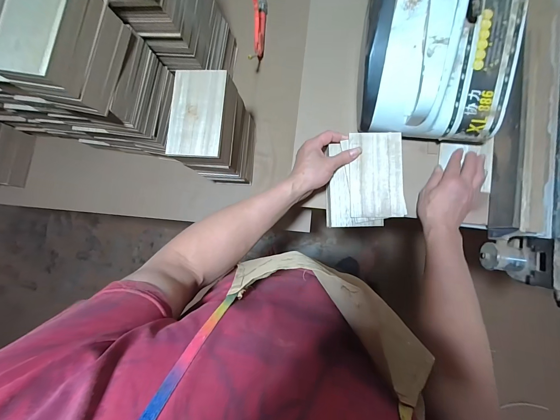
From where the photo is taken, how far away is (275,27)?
75.8 centimetres

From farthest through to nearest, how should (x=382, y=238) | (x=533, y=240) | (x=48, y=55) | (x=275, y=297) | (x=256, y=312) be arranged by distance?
(x=382, y=238) > (x=533, y=240) > (x=48, y=55) > (x=275, y=297) > (x=256, y=312)

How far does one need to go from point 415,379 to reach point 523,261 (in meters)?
0.464

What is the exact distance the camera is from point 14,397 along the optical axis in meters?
0.142

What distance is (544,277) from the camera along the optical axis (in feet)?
1.567

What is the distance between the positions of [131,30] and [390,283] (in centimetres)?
134.8

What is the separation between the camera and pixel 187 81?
49.0 cm

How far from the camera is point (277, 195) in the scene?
444 mm

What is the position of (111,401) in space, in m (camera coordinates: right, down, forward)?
(-0.096, 0.108, 0.152)

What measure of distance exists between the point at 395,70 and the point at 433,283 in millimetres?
350

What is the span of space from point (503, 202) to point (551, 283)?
0.158 m

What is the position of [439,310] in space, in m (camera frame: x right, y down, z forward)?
(0.236, 0.149, 0.395)

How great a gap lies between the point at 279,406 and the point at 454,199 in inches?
18.12

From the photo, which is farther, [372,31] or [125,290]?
[372,31]

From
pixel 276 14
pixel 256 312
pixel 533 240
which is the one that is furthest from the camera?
pixel 276 14

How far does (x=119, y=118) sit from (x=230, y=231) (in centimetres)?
31.9

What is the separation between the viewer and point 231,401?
164mm

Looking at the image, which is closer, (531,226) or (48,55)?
(48,55)

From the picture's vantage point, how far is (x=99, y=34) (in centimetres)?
42.6

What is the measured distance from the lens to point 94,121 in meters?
0.550

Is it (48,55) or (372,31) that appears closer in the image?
(48,55)

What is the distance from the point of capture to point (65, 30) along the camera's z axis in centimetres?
37.9

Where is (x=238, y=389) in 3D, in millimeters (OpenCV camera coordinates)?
(-27, 116, 173)
